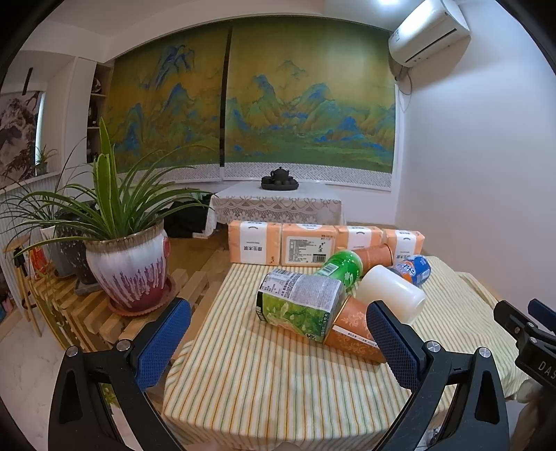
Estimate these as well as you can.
[request] The potted plant at <129, 264> — depth?
(a) 14.0 centimetres (b) 25.1 centimetres
[reply] b
[request] Pick the nearer of the green bottle at <342, 267> and the green-labelled bottle at <299, 302>.
(a) the green-labelled bottle (b) the green bottle
[reply] a
[request] Compute the norm of the vector from the striped tablecloth at <271, 389> to the green bottle at <342, 267>.
(a) 43.2 centimetres (b) 22.3 centimetres (c) 83.8 centimetres (d) 162.4 centimetres
[reply] b
